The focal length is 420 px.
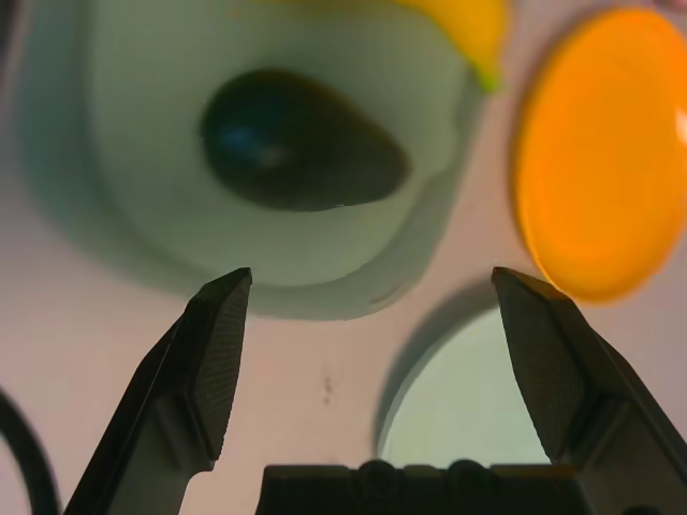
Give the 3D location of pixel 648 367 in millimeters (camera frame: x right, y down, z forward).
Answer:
(253, 90, 340)

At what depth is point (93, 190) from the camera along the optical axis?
17.4 cm

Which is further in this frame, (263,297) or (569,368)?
(263,297)

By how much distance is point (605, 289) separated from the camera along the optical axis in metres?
0.291

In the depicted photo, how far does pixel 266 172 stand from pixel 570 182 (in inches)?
7.83

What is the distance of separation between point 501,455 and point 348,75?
265mm

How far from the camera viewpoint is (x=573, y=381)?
81 millimetres

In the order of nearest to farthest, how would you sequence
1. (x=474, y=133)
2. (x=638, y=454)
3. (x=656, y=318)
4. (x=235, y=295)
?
(x=638, y=454), (x=235, y=295), (x=474, y=133), (x=656, y=318)

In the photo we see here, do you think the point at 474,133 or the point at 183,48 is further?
the point at 474,133

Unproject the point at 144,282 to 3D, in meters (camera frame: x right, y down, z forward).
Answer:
(-0.086, 0.011, 0.188)

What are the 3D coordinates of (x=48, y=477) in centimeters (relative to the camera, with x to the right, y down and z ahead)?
(-12.9, 9.9, 18.7)

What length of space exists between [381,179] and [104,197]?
0.424ft

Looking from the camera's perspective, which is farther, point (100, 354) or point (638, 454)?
point (100, 354)

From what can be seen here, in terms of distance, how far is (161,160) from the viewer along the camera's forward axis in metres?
0.178

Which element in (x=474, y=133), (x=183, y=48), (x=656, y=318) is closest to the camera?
(x=183, y=48)

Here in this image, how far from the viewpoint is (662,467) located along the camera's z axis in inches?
2.58

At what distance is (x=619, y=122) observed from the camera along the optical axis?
0.278 m

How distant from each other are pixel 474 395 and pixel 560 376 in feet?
0.656

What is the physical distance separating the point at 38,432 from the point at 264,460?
10.6 centimetres

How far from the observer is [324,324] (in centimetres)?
22.4

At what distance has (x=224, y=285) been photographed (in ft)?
0.378

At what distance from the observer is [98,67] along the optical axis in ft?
0.538

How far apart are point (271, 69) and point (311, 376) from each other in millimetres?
154
